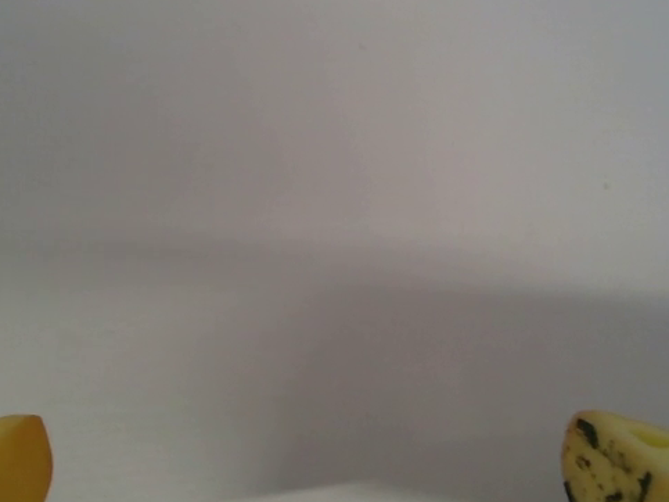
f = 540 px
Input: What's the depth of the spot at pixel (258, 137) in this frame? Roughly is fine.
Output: Around 0.19 m.
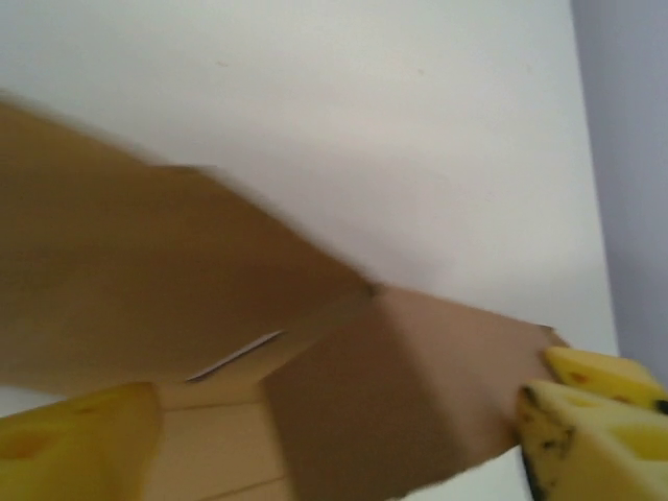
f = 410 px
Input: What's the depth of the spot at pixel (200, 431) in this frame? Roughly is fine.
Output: Around 0.19 m.
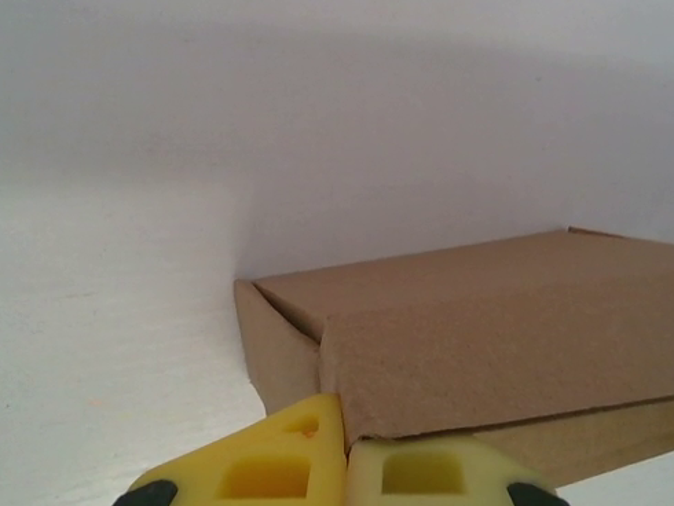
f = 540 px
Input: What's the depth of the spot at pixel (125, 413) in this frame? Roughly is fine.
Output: Around 0.19 m.
